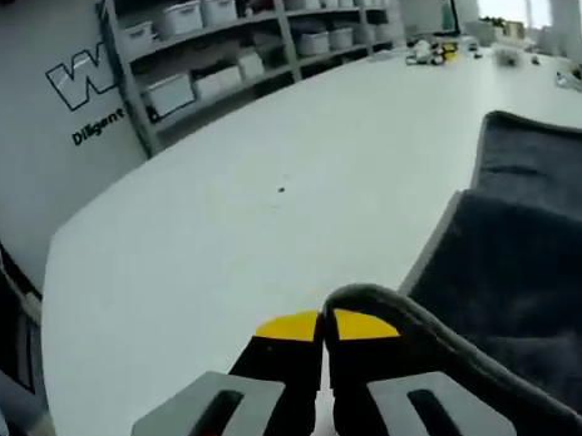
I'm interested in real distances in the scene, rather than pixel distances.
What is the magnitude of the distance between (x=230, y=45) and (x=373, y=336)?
309.0 centimetres

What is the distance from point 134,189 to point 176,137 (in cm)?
211.2

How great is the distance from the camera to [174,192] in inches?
19.31

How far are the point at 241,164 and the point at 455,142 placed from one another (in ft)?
1.258

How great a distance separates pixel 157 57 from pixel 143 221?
2371 millimetres

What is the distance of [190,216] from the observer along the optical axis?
1.298ft

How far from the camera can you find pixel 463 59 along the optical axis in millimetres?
893

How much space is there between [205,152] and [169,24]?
1.878m

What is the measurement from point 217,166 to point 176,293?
1.040 feet

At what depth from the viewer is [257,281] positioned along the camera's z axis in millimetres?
257

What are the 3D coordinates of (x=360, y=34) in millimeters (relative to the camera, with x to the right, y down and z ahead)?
(958, -2675, 3109)

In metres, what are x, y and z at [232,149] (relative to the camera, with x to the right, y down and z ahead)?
(-0.134, -0.152, 0.579)

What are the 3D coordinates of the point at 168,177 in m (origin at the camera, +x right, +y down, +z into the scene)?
(-0.289, -0.089, 0.572)

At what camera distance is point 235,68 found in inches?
86.49

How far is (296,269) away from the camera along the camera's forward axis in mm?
255

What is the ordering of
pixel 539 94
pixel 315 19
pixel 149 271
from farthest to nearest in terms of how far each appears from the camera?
pixel 315 19 > pixel 539 94 > pixel 149 271

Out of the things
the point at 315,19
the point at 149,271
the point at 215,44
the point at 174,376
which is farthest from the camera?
the point at 315,19

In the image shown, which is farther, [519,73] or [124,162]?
[124,162]

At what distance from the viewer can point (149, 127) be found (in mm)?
1801

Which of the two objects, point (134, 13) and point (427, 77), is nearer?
point (427, 77)

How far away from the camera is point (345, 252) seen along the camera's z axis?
253 mm

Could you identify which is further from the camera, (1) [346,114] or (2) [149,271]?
(1) [346,114]

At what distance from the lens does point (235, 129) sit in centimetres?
71.1
